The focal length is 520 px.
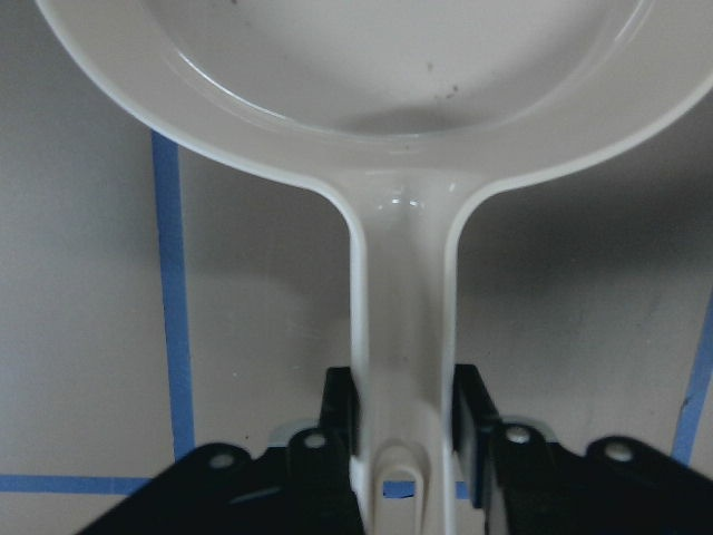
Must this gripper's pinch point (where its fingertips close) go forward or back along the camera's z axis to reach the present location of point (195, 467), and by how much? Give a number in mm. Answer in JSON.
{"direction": "back", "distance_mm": 59}

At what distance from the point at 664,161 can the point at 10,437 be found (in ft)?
1.01

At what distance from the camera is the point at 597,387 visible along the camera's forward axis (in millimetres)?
238

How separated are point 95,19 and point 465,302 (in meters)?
0.17

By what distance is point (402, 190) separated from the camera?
0.16 meters

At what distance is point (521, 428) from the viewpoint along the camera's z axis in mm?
111

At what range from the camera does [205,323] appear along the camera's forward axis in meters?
0.22

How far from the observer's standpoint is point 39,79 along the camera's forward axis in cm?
19.3

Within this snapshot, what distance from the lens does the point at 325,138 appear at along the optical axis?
0.648 ft

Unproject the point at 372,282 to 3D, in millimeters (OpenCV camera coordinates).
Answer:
(2, 5, 158)

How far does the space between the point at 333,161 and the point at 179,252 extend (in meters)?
0.08

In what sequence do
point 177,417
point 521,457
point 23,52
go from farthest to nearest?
point 177,417 → point 23,52 → point 521,457

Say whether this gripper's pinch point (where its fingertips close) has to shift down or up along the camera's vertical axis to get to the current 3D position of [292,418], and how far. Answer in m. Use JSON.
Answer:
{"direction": "down", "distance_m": 0.031}

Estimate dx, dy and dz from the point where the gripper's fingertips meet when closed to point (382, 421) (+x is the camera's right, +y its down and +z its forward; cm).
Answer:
(-0.6, 1.0, 0.3)

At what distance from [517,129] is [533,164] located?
4.3 cm

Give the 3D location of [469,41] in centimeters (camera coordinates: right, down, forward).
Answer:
(3.8, -8.2, 19.1)

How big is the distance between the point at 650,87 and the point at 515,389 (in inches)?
5.35

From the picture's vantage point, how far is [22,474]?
0.24 meters

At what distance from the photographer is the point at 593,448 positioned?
0.11 meters

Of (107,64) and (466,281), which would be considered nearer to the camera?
(107,64)

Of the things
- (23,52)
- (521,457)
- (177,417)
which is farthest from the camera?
(177,417)

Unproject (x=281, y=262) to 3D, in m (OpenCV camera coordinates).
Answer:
(-0.035, -0.001, 0.216)

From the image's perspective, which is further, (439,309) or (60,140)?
(60,140)

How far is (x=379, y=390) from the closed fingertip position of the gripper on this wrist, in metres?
0.007

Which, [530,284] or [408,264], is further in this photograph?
[530,284]

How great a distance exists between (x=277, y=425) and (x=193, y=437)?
0.04 m

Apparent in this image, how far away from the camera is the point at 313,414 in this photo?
0.24m
